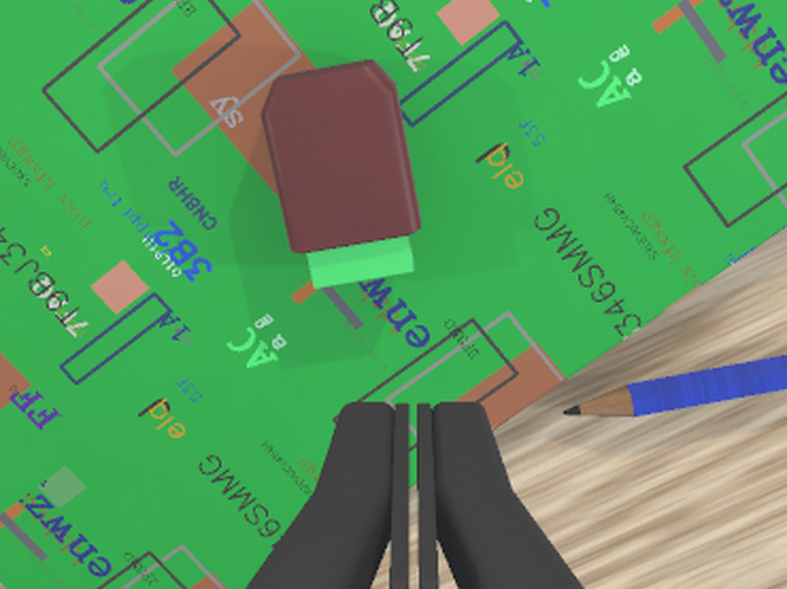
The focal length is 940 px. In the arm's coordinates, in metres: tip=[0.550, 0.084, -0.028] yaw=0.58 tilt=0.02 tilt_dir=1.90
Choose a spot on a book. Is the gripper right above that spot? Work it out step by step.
Book: pixel (122, 54)
Going straight down, the gripper lands at: (410, 267)
Offset right in the image ≈ -0.064 m
Offset up in the image ≈ 0.047 m
Image right, in the arm's axes = (cos(yaw), sin(yaw)) = (cos(0.58), sin(0.58)) = (0.836, 0.548)
Image up, in the arm's axes = (-sin(yaw), cos(yaw)) = (-0.548, 0.836)
Move = offset right × image right + offset up × image up = -0.064 × (0.836, 0.548) + 0.047 × (-0.548, 0.836) = (-0.079, 0.004) m
New position = tip + move = (0.550, 0.084) + (-0.079, 0.004) = (0.471, 0.088) m
Distance to move = √((-0.079)² + 0.004²) = 0.079 m
Lined up (within 0.02 m)? 0.079 ≥ 0.02, so no
